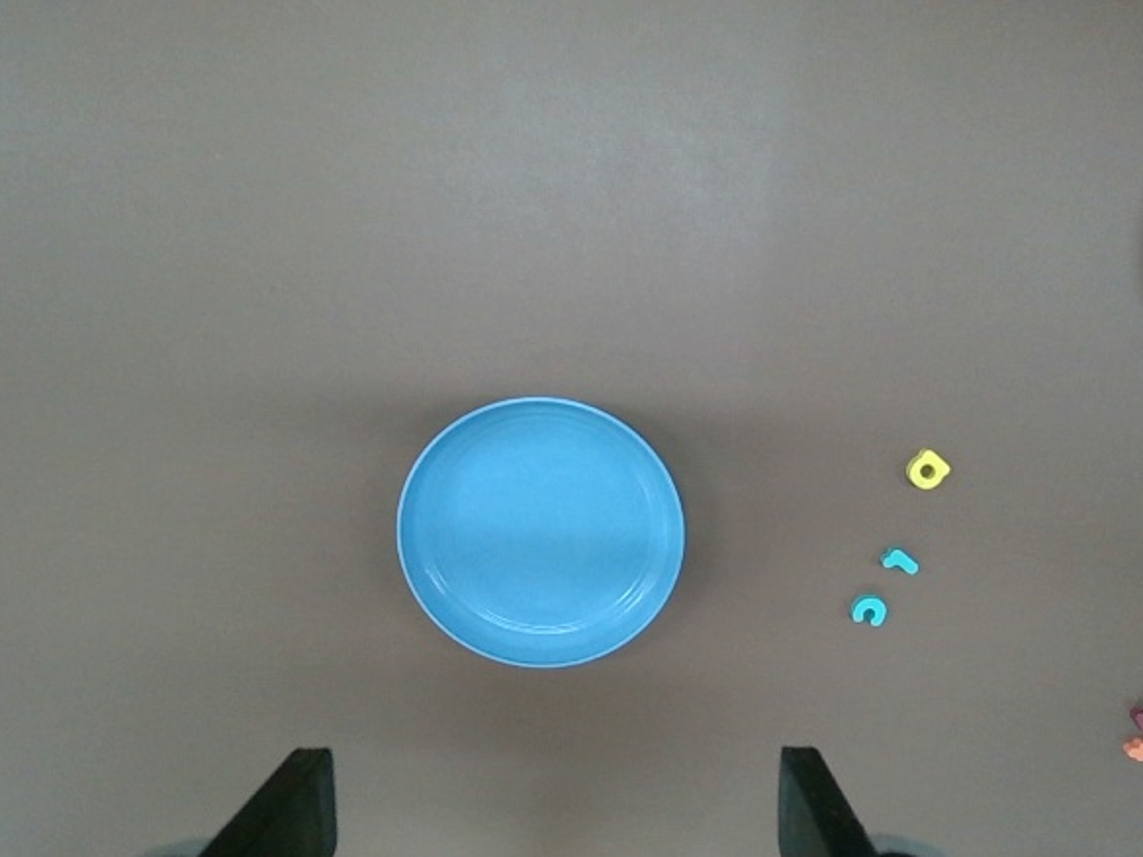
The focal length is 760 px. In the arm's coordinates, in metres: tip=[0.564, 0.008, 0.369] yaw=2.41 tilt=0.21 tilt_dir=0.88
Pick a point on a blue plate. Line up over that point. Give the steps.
Blue plate: pixel (543, 517)
Going straight down, the gripper lands at: (584, 414)
Error right in the picture ≈ -0.033 m
Error up in the picture ≈ -0.078 m
Picture right, in the arm's axes = (cos(yaw), sin(yaw)) = (cos(2.41), sin(2.41)) = (-0.744, 0.668)
Picture up, in the arm's axes = (-sin(yaw), cos(yaw)) = (-0.668, -0.744)
Move = error right × picture right + error up × picture up = -0.033 × (-0.744, 0.668) + (-0.078) × (-0.668, -0.744) = (0.077, 0.036) m
Target = tip + move = (0.564, 0.008) + (0.077, 0.036) = (0.641, 0.044) m
Distance to move = √(0.077² + 0.036²) = 0.085 m
Lined up before moving (within 0.02 m)? 0.085 ≥ 0.02, so no
